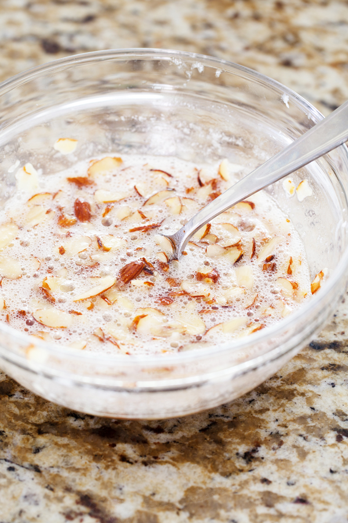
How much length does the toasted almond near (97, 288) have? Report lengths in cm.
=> roughly 1.8 cm
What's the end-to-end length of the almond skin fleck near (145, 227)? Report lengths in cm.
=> roughly 1.4 cm
